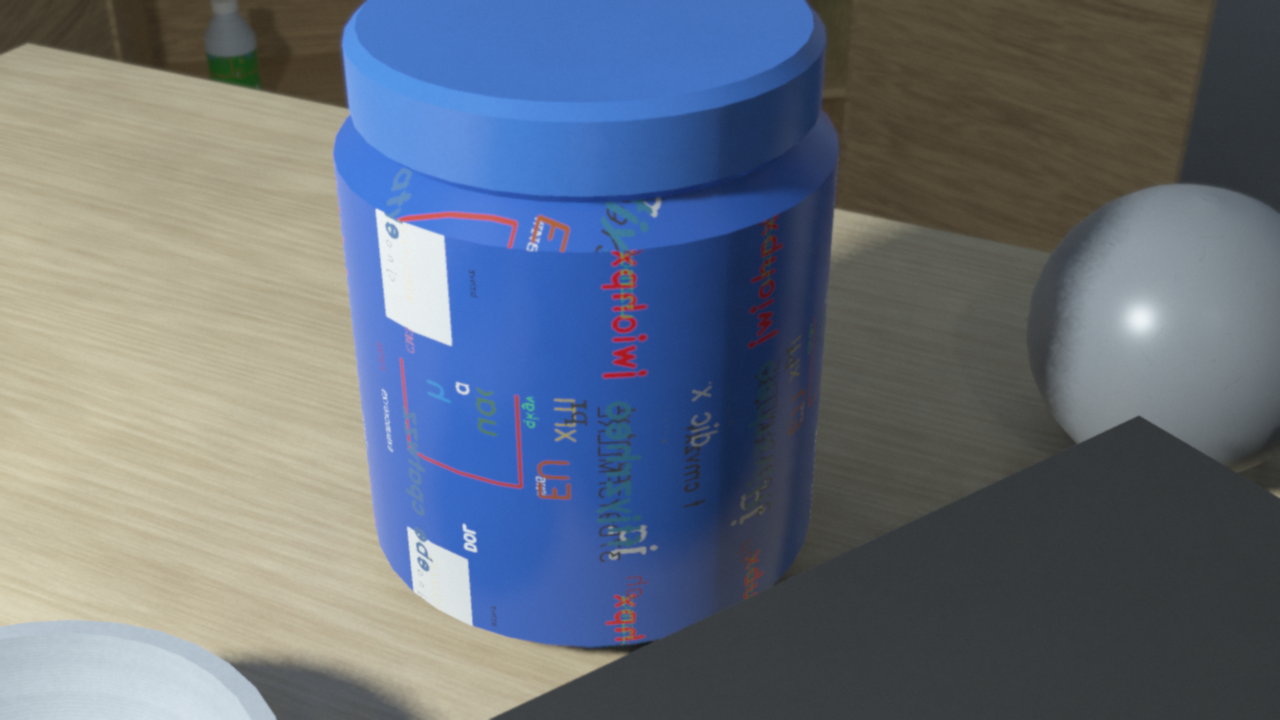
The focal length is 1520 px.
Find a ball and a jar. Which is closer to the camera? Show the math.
Ball: pixel (1165, 321), depth ≈ 26.6 cm
Jar: pixel (588, 302), depth ≈ 21.5 cm
Comparison: 21.5 < 26.6
Answer: jar
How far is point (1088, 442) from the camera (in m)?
0.243
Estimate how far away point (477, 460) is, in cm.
23.4
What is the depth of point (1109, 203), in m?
0.290
